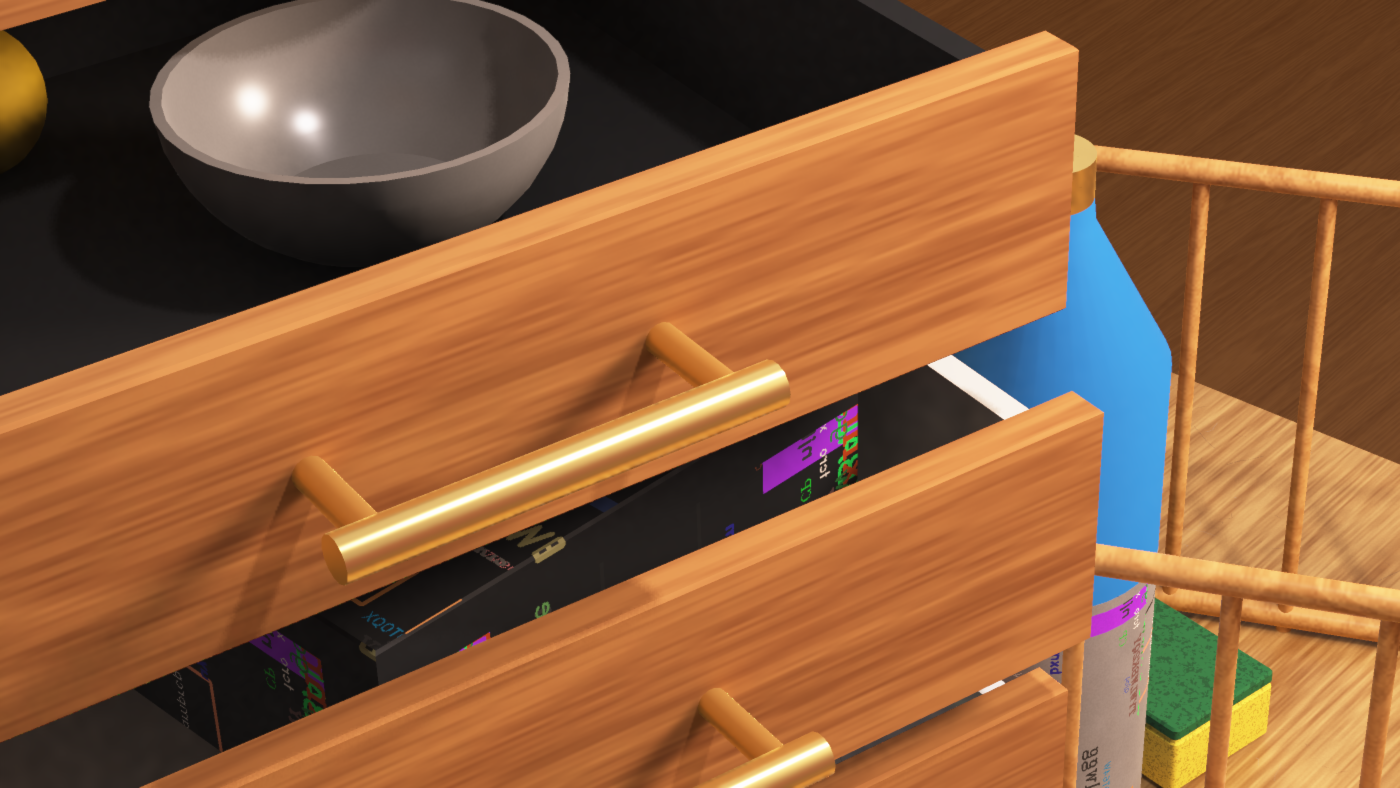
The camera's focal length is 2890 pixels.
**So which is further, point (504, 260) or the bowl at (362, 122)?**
Looks like the bowl at (362, 122).

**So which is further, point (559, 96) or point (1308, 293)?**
Looks like point (1308, 293).

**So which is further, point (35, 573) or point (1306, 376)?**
Looks like point (1306, 376).

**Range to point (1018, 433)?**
About 70.4 centimetres.

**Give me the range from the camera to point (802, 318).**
66.0 centimetres or so.

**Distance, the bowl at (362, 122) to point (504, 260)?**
They're about 18.9 centimetres apart.

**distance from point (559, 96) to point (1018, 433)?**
About 14.2 centimetres apart.

